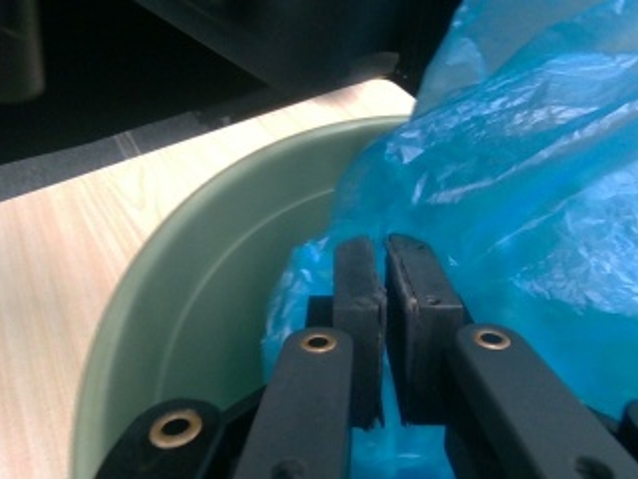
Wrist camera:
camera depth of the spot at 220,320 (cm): 18.8
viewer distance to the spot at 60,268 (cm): 39.1
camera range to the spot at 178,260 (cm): 15.6
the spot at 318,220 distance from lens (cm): 21.6
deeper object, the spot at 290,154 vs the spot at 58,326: spot at 58,326
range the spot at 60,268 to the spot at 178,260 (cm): 29.5
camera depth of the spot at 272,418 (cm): 5.2
